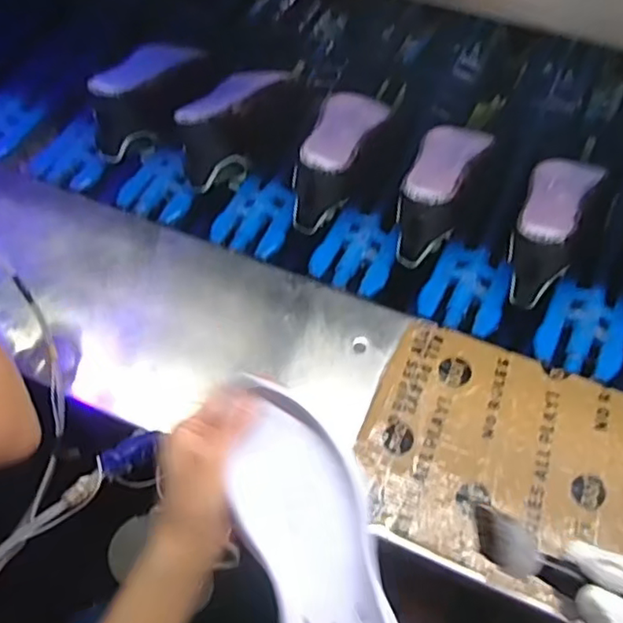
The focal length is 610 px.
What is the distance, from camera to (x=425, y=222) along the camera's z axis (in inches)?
27.01

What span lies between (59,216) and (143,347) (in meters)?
0.216

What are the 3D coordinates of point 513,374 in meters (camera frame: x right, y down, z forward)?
(0.207, 0.066, 0.622)

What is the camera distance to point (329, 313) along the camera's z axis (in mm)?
675

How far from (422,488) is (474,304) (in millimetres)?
248

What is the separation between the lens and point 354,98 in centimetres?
82.4

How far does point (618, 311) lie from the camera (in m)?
0.700

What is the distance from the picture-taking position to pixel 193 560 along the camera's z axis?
1.301 feet

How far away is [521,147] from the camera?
0.816 m

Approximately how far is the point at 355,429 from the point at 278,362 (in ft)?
0.382

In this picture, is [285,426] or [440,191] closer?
[285,426]

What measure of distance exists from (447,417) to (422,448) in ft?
0.139

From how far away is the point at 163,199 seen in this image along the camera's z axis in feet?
2.712

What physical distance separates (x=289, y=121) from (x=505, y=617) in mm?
705

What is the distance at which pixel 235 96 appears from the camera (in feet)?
2.615

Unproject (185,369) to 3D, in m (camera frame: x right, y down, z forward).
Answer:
(-0.139, 0.066, 0.676)

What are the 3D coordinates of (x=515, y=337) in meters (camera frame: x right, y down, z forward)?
(0.234, 0.031, 0.701)

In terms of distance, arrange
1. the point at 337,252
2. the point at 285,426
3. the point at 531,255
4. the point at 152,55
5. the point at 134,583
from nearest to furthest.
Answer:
the point at 134,583 < the point at 285,426 < the point at 531,255 < the point at 337,252 < the point at 152,55

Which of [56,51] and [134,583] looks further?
[56,51]

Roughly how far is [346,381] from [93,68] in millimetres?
749

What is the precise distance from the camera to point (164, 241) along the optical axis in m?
0.744

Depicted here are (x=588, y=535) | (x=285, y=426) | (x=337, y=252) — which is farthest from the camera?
(x=337, y=252)

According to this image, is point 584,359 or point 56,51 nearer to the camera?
point 584,359
